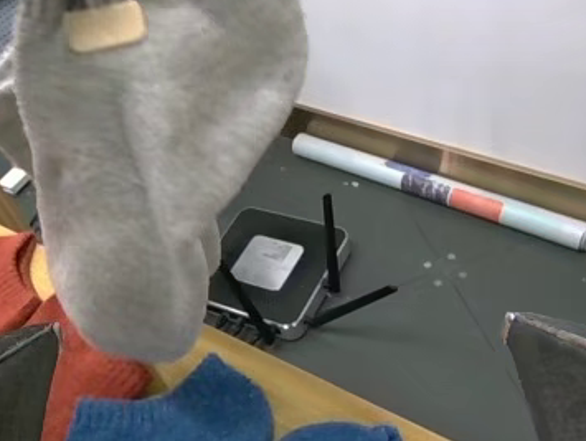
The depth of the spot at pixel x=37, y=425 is 0.09 m.
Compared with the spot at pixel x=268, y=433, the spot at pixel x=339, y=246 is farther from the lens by 0.85 m.
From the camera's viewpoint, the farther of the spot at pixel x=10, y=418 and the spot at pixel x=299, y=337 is the spot at pixel x=299, y=337.
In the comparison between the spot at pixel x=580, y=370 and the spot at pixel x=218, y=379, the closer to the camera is the spot at pixel x=580, y=370.
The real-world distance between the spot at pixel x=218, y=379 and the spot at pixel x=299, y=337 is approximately 0.78 m.
